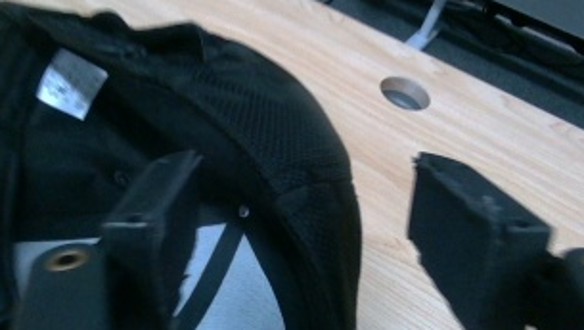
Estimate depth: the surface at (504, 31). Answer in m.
Its depth is about 1.916 m.
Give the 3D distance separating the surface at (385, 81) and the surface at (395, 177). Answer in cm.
Best guess: 12.5 cm.
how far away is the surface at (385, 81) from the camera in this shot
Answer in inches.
Depth: 16.4 in.
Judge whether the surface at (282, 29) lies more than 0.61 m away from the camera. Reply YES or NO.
NO
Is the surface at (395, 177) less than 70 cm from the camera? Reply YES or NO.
YES
